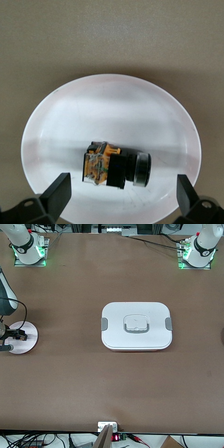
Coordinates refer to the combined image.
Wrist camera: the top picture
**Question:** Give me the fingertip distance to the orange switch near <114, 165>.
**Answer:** 19 mm

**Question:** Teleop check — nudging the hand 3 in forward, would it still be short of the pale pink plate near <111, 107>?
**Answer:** no

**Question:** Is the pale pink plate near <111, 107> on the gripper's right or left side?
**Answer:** left

